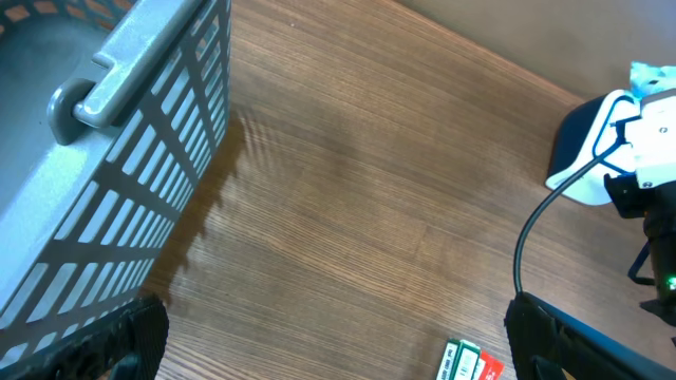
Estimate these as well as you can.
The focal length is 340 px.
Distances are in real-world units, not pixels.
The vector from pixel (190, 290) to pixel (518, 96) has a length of 0.49 m.
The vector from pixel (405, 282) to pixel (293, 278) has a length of 0.13 m.
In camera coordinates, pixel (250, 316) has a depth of 0.36 m.
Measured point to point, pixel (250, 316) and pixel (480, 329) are 0.26 m apart.
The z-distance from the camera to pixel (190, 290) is 0.36 m.
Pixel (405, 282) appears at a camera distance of 0.40 m.
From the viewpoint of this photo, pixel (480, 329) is 0.40 m away.
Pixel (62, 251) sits 0.14 m from the camera.
